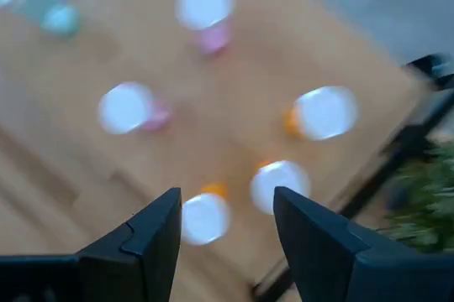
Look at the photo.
> State the lateral offset of the white-capped pink bottle near (203, 15) with respect to the gripper tips. Answer in m. Return JSON. Positive means right.
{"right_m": -0.012}
> What movement along the gripper's own three axes takes its tips to the white cap near (205, 210) (m)? Return JSON. Use signs: + is right and down and forward.
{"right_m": -0.011, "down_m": 0.029, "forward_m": 0.035}
> vertical distance from gripper axis to the white-capped pink bottle near (203, 15) (end-effector frame) (m)? Return JSON. Positive means down.
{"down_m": -0.073}
